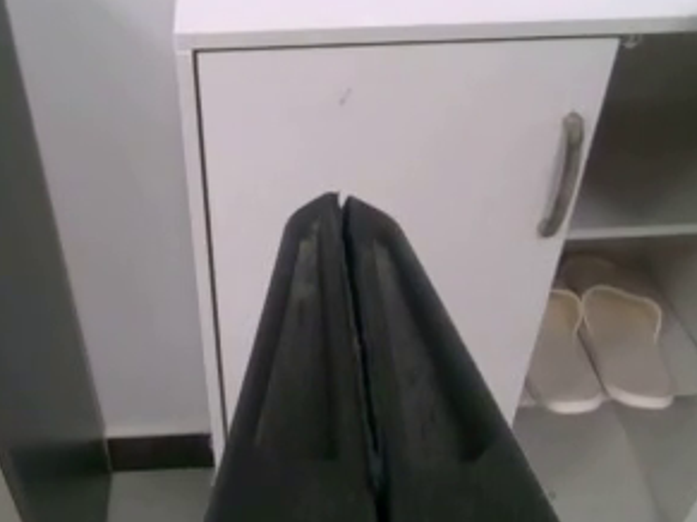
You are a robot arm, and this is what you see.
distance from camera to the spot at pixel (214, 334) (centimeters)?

about 64.2 centimeters

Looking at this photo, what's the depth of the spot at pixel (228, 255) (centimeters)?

about 57.4 centimeters

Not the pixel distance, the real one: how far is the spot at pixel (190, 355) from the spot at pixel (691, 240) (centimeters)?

about 61.5 centimeters

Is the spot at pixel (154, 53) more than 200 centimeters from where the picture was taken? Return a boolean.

false

